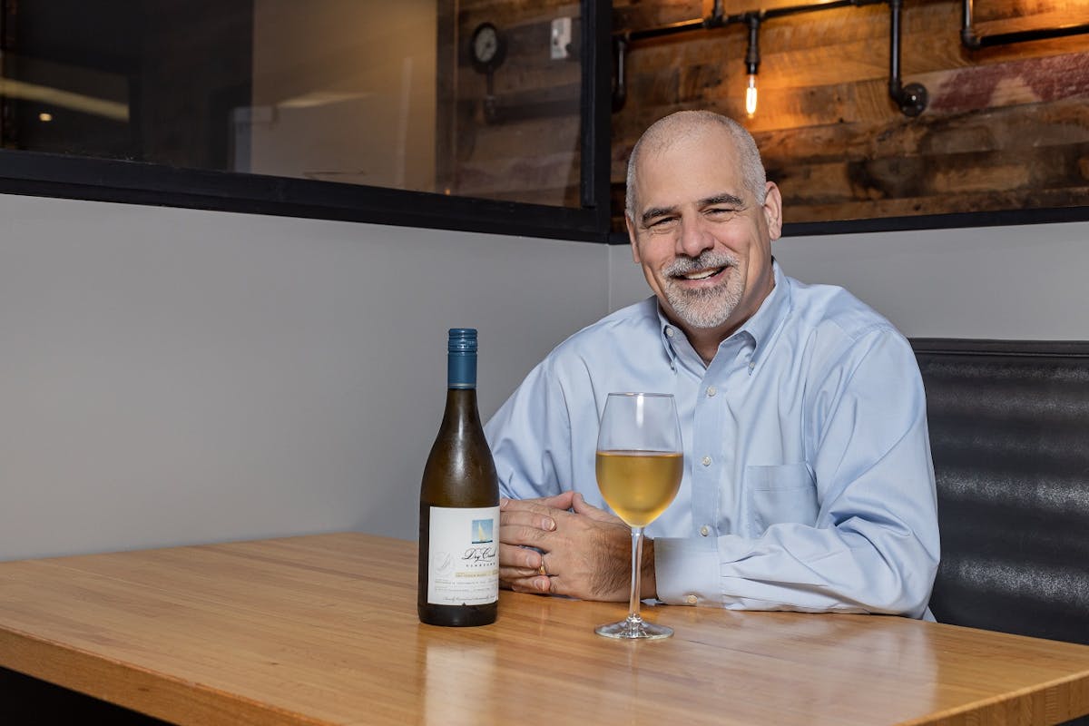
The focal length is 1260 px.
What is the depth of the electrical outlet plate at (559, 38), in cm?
243.9
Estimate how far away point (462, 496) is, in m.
1.090
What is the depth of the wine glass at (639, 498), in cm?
104.3
